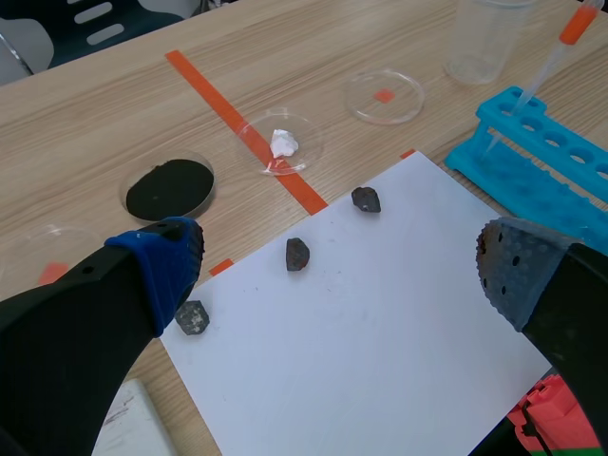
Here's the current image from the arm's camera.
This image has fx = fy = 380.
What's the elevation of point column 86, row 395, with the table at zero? 19.7 centimeters
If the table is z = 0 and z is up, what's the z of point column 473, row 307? 0.0 centimeters
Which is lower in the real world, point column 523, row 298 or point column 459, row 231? point column 459, row 231
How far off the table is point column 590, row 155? 7.1 centimeters
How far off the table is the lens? 27.4 centimeters
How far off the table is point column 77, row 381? 20.1 centimeters
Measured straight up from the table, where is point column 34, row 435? 20.6 centimeters
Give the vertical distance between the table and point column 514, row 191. 1.6 centimeters
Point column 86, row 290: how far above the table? 21.0 centimeters
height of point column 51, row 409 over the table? 20.4 centimeters
